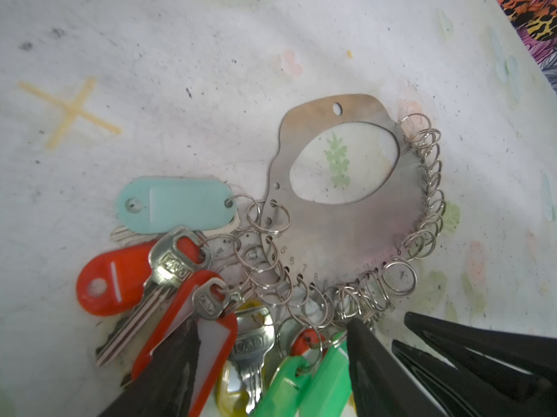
[request] Distance of the tagged keys seen at (215, 346) relative to the yellow cross seen at (70, 112) in inches? Tell me briefly.
[reply] Roughly 4.1 in.
[request] Distance of the spot at pixel (106, 318) relative to the spot at pixel (291, 291) in inches? Tell me briefly.
[reply] Roughly 3.3 in.
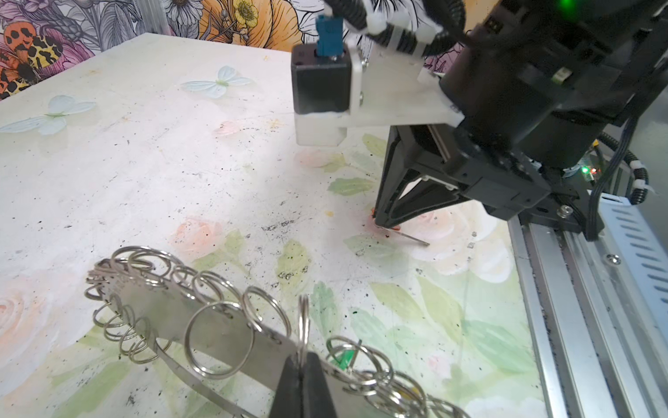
[request] Distance of the spot at pixel (263, 35) relative to the spot at pixel (427, 371) in inches? Tell me briefly.
[reply] Roughly 27.2 in.
[request] Distance of the spot at pixel (396, 330) relative to the spot at pixel (65, 322) in inches? Tell me briefly.
[reply] Roughly 9.7 in.
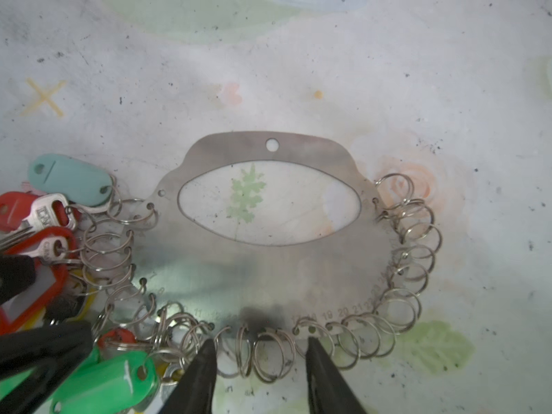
[request] Distance of the spot at pixel (120, 57) relative to the bench seen at (473, 107) in inches? Tell me briefly.
[reply] Roughly 9.9 in.
[request] Distance of the spot at pixel (20, 372) relative to the spot at pixel (344, 303) in inches? Tell me briefly.
[reply] Roughly 5.7 in.
